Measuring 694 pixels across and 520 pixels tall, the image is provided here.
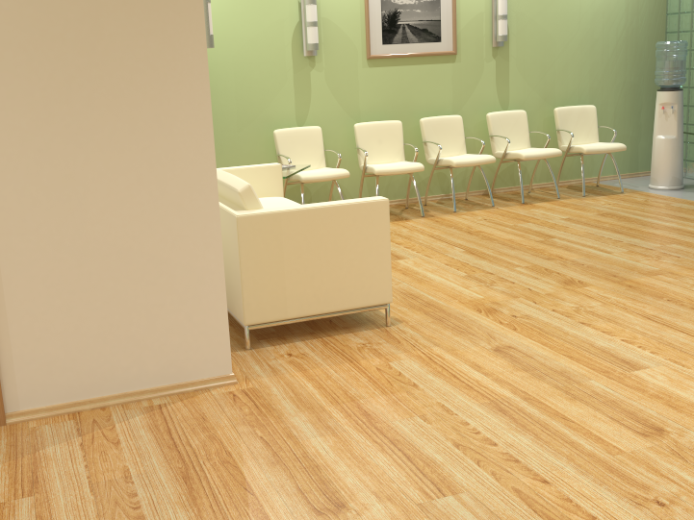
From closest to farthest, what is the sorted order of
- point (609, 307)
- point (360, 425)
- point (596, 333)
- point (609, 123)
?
point (360, 425) → point (596, 333) → point (609, 307) → point (609, 123)

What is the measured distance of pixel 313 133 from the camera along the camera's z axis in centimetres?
817

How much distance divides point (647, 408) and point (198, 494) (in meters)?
1.91

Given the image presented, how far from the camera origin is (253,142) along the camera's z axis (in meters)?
8.13

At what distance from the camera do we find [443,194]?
9.00 m

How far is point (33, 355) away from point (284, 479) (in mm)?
1350

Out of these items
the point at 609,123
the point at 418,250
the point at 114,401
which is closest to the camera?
the point at 114,401

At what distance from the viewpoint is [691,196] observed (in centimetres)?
850

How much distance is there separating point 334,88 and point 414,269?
9.38 feet

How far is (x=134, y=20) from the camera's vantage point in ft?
11.9

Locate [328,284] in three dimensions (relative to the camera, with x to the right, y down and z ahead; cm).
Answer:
(-10, 14, 468)

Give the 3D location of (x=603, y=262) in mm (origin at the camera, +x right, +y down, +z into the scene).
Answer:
(1813, 20, 6091)

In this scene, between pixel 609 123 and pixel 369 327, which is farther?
pixel 609 123

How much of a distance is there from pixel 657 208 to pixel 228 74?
13.7ft

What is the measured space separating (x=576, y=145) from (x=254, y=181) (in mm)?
4031

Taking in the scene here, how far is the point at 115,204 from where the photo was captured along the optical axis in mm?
3747

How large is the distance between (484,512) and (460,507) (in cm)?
9

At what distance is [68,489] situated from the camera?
315cm

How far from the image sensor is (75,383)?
3840mm

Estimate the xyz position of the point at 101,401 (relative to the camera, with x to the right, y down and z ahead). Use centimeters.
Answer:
(-112, 65, 389)

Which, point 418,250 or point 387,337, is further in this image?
point 418,250

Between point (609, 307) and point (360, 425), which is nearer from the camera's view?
point (360, 425)

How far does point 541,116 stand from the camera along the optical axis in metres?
9.26
